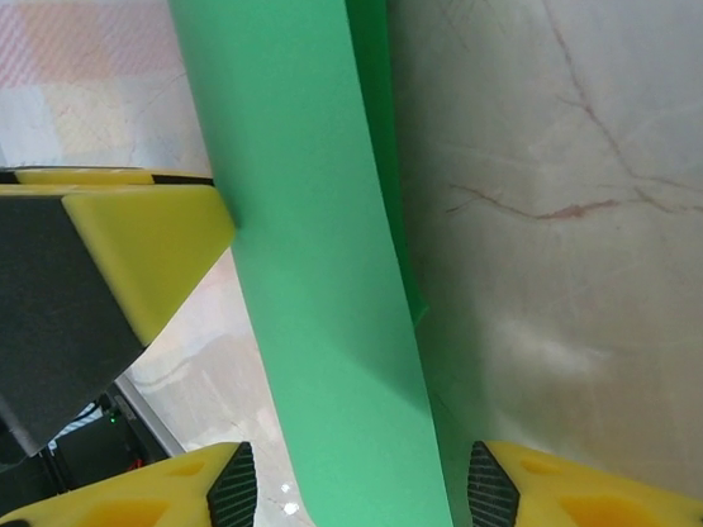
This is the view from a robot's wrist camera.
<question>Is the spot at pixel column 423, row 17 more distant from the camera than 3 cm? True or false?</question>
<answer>True.</answer>
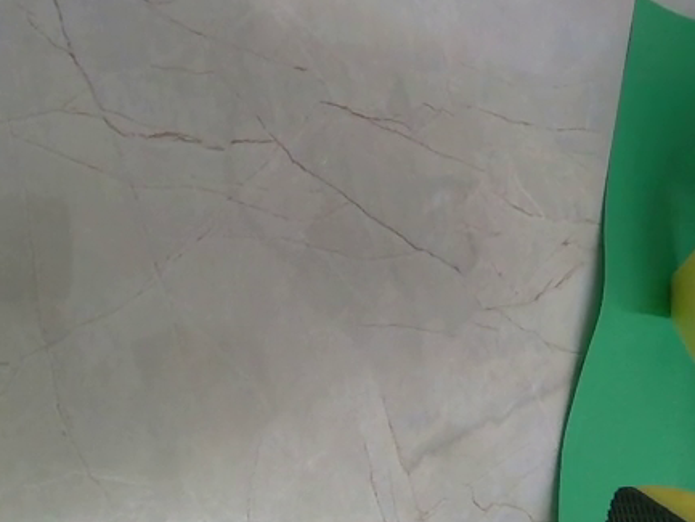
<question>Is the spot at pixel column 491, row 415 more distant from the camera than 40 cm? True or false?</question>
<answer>False.</answer>
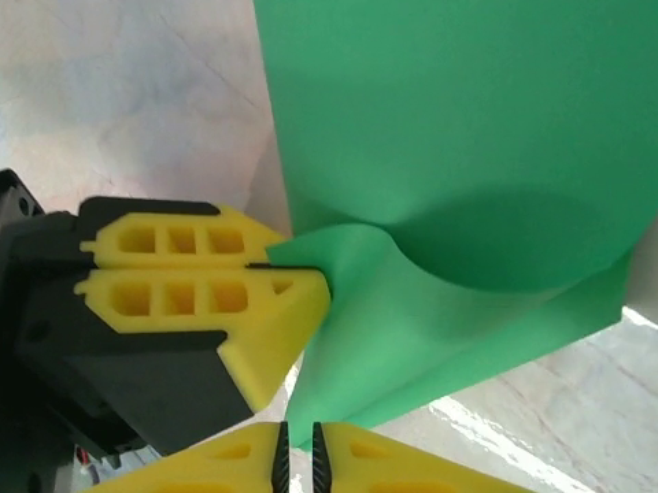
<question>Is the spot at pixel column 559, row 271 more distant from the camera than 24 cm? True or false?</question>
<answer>False.</answer>
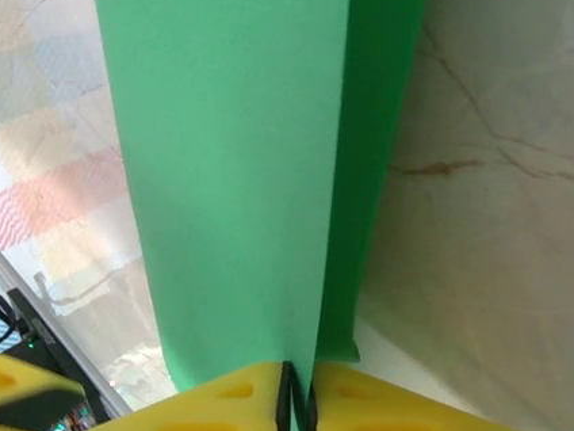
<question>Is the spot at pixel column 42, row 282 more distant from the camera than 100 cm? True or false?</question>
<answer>False.</answer>
